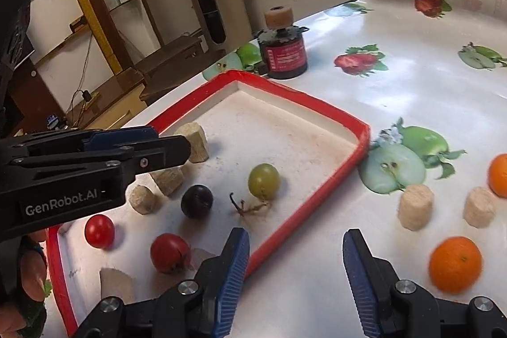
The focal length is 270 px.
Horizontal move in the image needed to bring the beige cap at <279, 16> to the dark grape at <197, 200>: left.
For the dark grape at <197, 200> versus the beige cap at <279, 16> in the camera frame, the vertical direction is down.
The vertical direction in the picture that takes the beige cap at <279, 16> to the green grape at <263, 179> is down.
